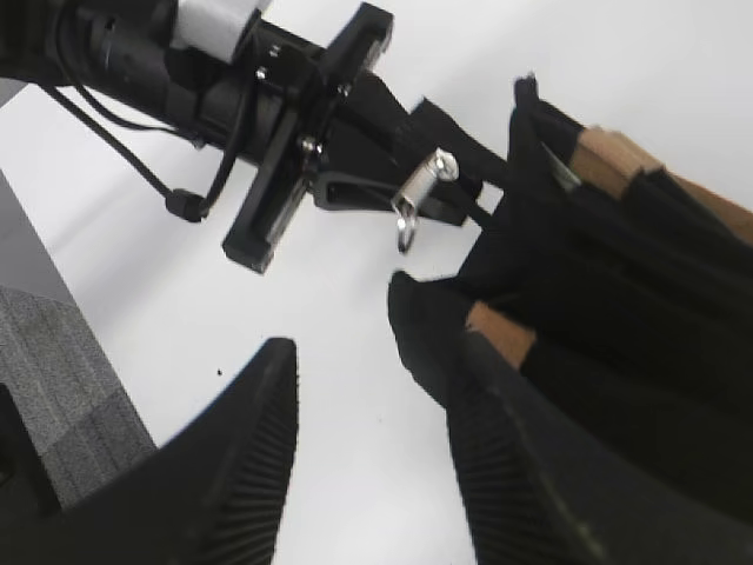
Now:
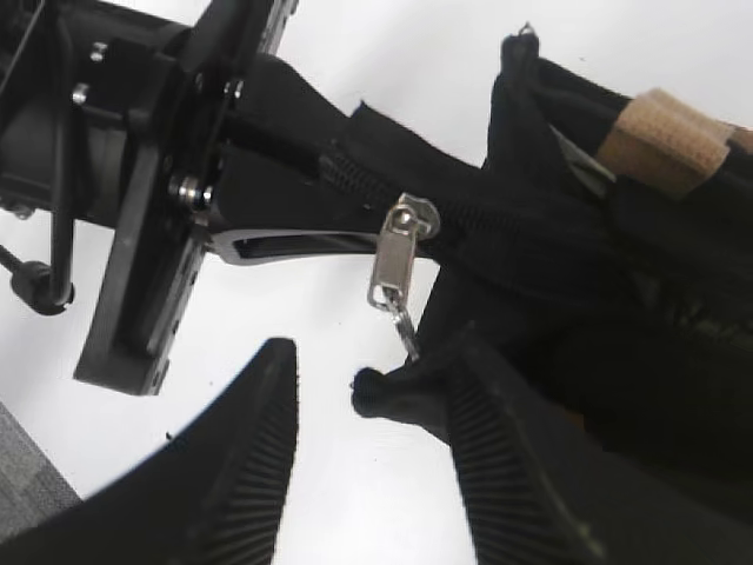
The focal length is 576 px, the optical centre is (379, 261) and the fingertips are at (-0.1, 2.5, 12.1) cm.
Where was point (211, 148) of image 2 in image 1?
[325, 123]
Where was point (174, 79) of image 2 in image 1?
[315, 74]
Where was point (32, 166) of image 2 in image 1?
[220, 113]
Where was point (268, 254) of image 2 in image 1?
[344, 204]
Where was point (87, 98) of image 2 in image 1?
[265, 75]
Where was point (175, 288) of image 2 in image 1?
[286, 207]
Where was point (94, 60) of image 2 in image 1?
[271, 55]
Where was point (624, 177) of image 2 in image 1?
[585, 181]
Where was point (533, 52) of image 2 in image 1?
[534, 91]
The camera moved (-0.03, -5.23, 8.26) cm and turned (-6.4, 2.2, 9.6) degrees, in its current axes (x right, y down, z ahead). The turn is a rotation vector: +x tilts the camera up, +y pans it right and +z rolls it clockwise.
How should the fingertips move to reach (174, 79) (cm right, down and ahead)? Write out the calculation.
Same point in image 1: (315, 74)
Lens distortion: small
Without the rotation = (315, 74) rotated by (6.4, -2.2, -9.6) degrees = (252, 15)
Disparity in x = 252 - 174 = 78 px
Pixels from centre = 252 - 379 = -127 px
Depth = (focal length * move right - pixels from centre * move ahead) / disparity = (576 * (-0.03) - (-127) * 8.26) / 78 = (-17.28 - (-1049.02)) / 78 = 1031.74 / 78 = 13.2 cm
Right of the camera = (x - centre x) * depth / focal length = (174 - 379) * 13.2 / 576 = -4.7 cm
Down from the camera = (y - centre y) * depth / focal length = (79 - 261) * 13.2 / 576 = -4.2 cm
Offset = (right, down, depth) - fingertips = (-4.7, -4.2, 13.2) - (-0.1, 2.5, 12.1) = (-4.6, -6.7, 1.1) cm
Between the fingers? no
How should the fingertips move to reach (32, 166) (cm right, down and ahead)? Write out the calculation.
Same point in image 1: (220, 113)
Lens distortion: small
Without the rotation = (220, 113) rotated by (6.4, -2.2, -9.6) degrees = (161, 72)
Disparity in x = 161 - 32 = 129 px
Pixels from centre = 161 - 379 = -218 px
Depth = (focal length * move right - pixels from centre * move ahead) / disparity = (576 * (-0.03) - (-218) * 8.26) / 129 = (-17.28 - (-1800.68)) / 129 = 1783.4 / 129 = 13.8 cm
Right of the camera = (x - centre x) * depth / focal length = (32 - 379) * 13.8 / 576 = -8.3 cm
Down from the camera = (y - centre y) * depth / focal length = (166 - 261) * 13.8 / 576 = -2.3 cm
Offset = (right, down, depth) - fingertips = (-8.3, -2.3, 13.8) - (-0.1, 2.5, 12.1) = (-8.2, -4.8, 1.7) cm
Between the fingers? no
